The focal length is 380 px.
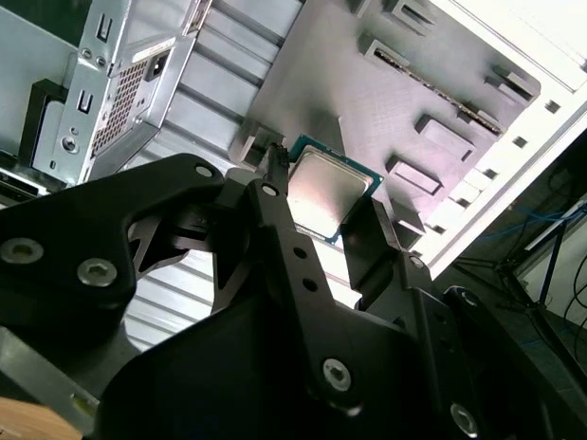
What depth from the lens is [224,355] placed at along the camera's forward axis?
0.067 metres

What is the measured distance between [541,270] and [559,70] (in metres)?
1.214

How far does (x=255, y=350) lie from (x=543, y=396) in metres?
0.071

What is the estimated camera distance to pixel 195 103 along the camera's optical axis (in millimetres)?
353

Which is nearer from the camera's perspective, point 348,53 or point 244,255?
point 244,255

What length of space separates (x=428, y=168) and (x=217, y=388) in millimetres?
354

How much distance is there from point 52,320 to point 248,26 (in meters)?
0.313

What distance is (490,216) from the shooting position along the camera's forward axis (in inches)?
16.13

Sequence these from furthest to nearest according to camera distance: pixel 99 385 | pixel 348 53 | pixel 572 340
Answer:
pixel 572 340
pixel 348 53
pixel 99 385

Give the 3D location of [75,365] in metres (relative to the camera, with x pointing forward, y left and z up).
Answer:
(0.062, 0.036, -0.024)

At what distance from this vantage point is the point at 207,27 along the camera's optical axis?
318 mm

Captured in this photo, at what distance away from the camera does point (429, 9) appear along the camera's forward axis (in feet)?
0.979

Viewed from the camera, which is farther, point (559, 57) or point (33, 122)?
point (559, 57)

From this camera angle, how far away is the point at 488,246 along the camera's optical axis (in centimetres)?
145.0

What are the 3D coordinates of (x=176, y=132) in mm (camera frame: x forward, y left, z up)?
(368, 115, 86)

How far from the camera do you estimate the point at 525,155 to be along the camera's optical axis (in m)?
0.371

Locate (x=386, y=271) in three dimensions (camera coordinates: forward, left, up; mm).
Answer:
(127, -31, -17)

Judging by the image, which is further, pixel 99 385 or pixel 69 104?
pixel 69 104

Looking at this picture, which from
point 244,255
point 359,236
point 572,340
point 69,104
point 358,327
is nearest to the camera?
point 358,327

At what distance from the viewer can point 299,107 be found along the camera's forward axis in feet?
1.134

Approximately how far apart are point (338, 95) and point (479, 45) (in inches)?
4.90

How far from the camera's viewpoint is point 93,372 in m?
0.062

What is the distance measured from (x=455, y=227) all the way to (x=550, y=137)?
0.126 meters
